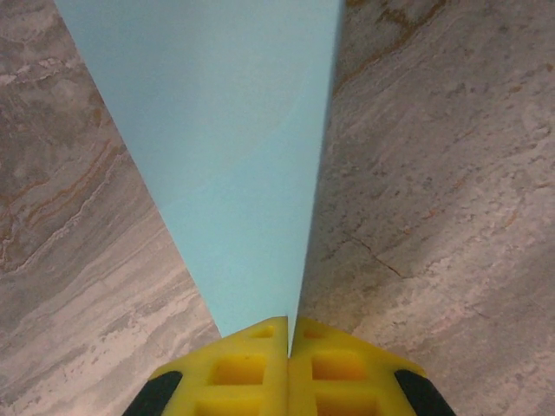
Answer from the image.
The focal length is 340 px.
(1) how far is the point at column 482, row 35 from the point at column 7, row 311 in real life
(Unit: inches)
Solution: 6.9 inches.
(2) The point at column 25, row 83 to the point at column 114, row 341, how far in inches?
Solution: 3.6 inches.
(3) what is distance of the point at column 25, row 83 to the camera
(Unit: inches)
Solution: 4.4 inches.
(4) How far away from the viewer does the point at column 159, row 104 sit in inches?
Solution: 4.2 inches.
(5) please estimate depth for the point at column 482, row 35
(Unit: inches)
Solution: 3.6 inches.
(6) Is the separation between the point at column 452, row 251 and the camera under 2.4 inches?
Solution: No.
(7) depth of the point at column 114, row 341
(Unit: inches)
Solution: 4.4 inches.
